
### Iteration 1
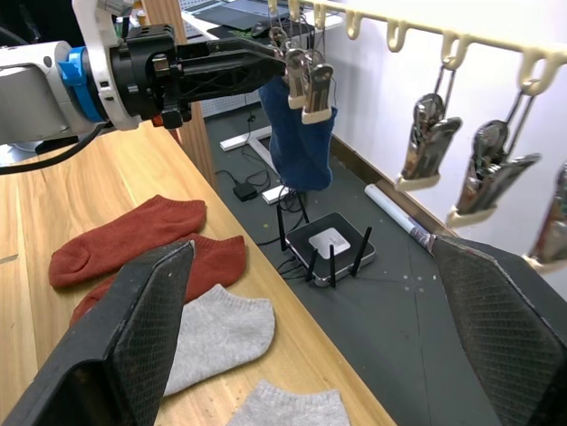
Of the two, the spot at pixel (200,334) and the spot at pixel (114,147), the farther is the spot at pixel (114,147).
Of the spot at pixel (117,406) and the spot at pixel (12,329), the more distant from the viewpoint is the spot at pixel (12,329).
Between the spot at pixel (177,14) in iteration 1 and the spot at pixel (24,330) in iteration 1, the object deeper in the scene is the spot at pixel (177,14) in iteration 1.
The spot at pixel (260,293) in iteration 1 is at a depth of 378 millimetres.

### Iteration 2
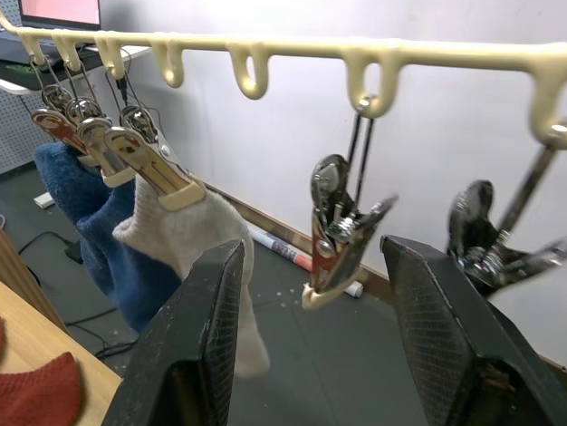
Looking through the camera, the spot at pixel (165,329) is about 65 millimetres away.
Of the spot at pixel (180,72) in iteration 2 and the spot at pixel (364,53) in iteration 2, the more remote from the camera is the spot at pixel (180,72) in iteration 2.
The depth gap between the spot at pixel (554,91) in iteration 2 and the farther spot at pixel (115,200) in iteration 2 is 124 millimetres.
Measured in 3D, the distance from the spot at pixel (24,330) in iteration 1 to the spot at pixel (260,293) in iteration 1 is 248 millimetres.
